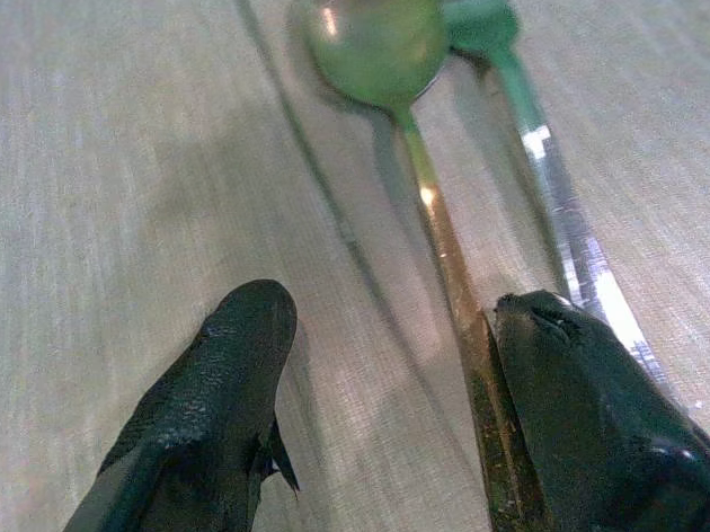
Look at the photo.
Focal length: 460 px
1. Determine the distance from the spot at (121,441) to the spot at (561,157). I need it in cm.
12.1
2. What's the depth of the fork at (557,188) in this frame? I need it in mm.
120
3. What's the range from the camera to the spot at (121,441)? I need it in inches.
2.4
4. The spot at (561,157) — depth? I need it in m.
0.125
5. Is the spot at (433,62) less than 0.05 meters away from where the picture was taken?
no
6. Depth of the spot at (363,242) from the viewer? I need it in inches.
4.8
